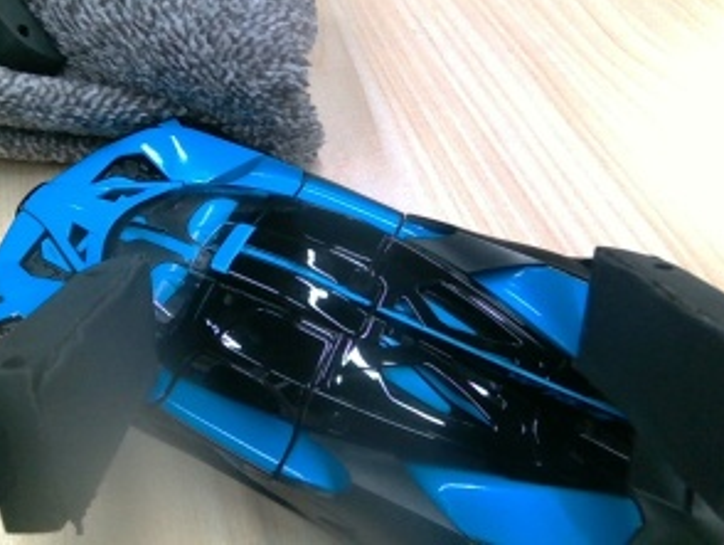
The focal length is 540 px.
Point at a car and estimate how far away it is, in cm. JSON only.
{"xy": [370, 383], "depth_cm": 8.3}
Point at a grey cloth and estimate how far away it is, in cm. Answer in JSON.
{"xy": [183, 30], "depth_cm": 12.4}
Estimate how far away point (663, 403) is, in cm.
7.1
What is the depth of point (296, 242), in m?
0.10
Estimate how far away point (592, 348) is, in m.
0.08
